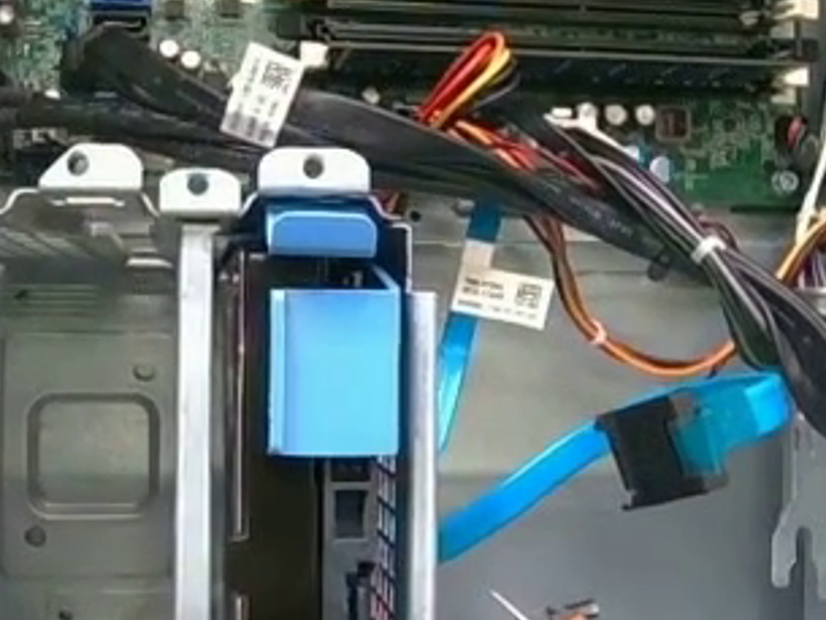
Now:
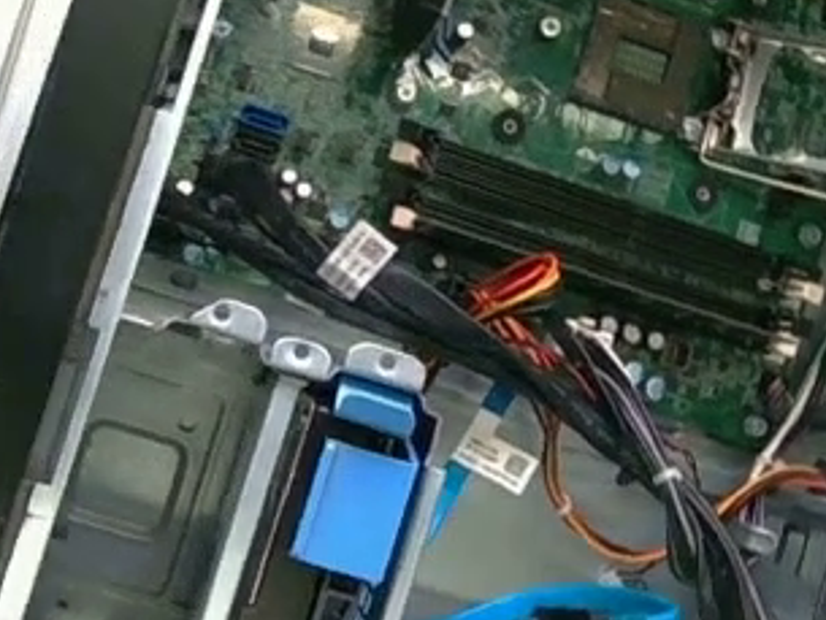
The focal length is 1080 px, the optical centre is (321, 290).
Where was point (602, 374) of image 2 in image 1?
[596, 158]
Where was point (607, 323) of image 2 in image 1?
[585, 110]
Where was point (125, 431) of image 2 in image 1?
[75, 402]
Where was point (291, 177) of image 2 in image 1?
[171, 49]
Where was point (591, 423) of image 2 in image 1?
[600, 216]
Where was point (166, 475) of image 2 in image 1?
[139, 436]
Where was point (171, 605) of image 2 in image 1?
hidden
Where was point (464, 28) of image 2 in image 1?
out of view
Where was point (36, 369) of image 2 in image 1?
out of view
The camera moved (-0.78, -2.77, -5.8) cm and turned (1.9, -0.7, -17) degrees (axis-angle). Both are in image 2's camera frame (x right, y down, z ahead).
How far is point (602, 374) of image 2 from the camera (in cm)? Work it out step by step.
Same point in image 1: (596, 158)
Lens distortion: small
Without the rotation = (596, 158) rotated by (-1.9, 0.7, 17) degrees = (631, 281)
Disparity in y = 281 - 374 = -93 px
Pixels from centre = 281 - 290 = -9 px
Depth = (focal length * move down - pixels from centre * move ahead) / disparity = (1080 * (-2.77) - (-9) * (-5.8)) / (-93) = (-2991.6 - 52.2) / (-93) = -3043.8 / (-93) = 32.7 cm
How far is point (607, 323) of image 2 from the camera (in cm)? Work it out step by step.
Same point in image 1: (585, 110)
Lens distortion: small
Without the rotation = (585, 110) rotated by (-1.9, 0.7, 17) degrees = (634, 232)
Disparity in y = 232 - 323 = -91 px
Pixels from centre = 232 - 290 = -58 px
Depth = (focal length * move down - pixels from centre * move ahead) / disparity = (1080 * (-2.77) - (-58) * (-5.8)) / (-91) = (-2991.6 - 336.4) / (-91) = -3328 / (-91) = 36.6 cm
